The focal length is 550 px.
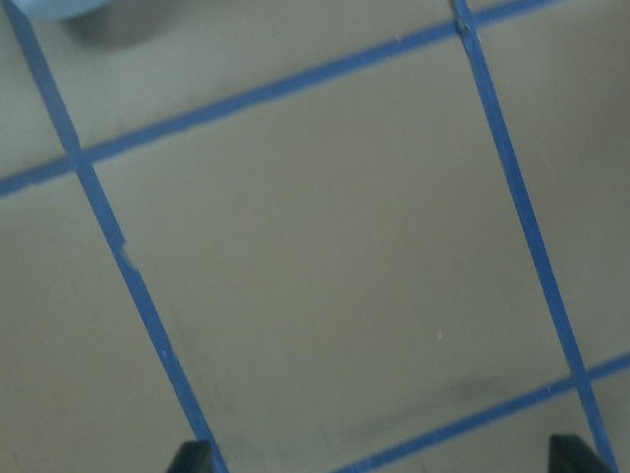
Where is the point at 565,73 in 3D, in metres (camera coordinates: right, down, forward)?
(0.155, -0.102, 0.340)

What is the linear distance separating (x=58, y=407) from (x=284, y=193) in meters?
0.187

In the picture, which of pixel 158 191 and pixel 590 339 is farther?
pixel 590 339

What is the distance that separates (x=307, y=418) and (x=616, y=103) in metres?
0.279

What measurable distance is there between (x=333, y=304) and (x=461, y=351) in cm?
8.9

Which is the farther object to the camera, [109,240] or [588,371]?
[588,371]

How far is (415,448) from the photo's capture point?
35.4 centimetres

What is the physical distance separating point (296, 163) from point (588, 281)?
0.669ft

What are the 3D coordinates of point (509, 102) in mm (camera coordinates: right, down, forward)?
(120, -82, 339)

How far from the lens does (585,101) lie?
13.48 inches

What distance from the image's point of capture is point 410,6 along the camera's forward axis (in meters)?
0.329

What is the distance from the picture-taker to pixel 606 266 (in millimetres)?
352

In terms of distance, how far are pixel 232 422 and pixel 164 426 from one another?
41 mm

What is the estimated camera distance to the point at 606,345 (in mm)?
357

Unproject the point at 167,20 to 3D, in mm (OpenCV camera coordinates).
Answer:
(-84, -122, 319)

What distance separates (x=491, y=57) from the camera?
33.5 centimetres

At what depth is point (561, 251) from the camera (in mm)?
349

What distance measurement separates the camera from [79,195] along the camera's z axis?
32.4 cm

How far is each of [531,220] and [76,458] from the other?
1.043 feet

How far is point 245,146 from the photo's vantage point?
329 millimetres
